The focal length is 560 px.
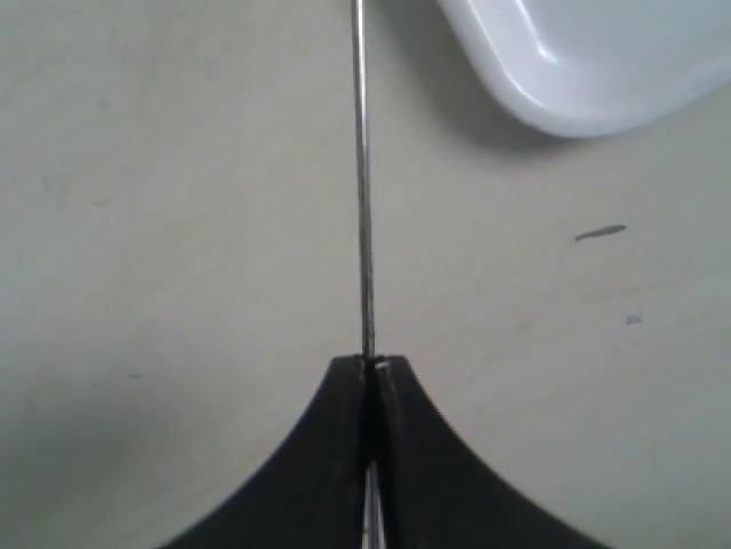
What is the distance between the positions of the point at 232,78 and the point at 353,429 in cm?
10.7

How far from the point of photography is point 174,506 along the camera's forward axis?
0.744 ft

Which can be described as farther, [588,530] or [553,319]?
[588,530]

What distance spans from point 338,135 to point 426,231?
38 mm

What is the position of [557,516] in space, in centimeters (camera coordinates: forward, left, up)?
(20.9, -7.2, -9.8)

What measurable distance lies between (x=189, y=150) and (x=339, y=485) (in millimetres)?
120

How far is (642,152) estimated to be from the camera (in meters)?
0.153

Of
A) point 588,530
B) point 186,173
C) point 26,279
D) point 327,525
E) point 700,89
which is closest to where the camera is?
point 327,525

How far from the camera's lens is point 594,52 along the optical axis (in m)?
0.144

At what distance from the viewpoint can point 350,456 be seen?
0.079 metres

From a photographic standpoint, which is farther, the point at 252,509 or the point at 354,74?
the point at 354,74

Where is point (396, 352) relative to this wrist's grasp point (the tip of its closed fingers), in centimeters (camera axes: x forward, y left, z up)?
(6.7, -0.9, -0.3)

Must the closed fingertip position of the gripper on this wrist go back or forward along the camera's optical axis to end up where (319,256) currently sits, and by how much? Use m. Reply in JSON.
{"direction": "forward", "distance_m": 0.055}

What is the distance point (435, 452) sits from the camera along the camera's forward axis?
0.080 metres

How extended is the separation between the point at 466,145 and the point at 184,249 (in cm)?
9.3

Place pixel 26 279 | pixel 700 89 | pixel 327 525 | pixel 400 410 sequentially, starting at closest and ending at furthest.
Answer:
1. pixel 327 525
2. pixel 400 410
3. pixel 700 89
4. pixel 26 279

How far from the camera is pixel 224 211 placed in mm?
171

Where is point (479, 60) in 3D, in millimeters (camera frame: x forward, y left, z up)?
(142, -29, 47)

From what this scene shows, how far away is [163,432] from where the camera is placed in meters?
0.211

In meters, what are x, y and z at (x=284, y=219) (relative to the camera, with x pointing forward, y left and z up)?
(0.171, 0.024, 0.009)

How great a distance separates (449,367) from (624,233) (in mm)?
68

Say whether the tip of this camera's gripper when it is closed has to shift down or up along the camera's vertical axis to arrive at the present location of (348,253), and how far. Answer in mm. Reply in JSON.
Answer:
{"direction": "up", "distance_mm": 31}

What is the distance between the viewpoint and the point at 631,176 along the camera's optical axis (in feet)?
0.510

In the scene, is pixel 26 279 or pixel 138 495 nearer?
pixel 26 279

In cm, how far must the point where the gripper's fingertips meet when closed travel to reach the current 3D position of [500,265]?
7.0

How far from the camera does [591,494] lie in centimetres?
20.4
